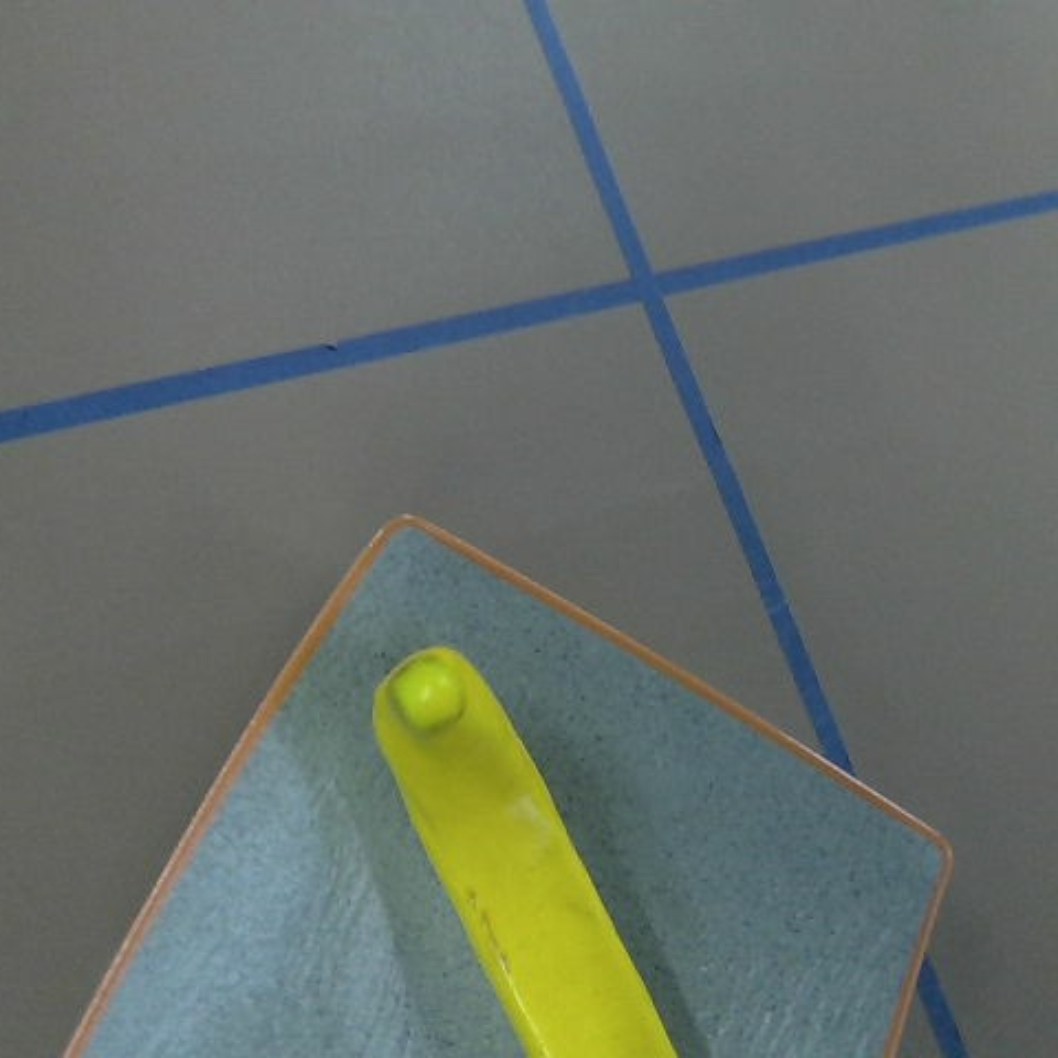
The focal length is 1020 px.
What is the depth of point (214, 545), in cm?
34.2
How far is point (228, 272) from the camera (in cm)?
36.8
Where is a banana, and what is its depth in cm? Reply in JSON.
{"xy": [483, 814], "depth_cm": 27.1}
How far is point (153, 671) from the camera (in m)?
0.325
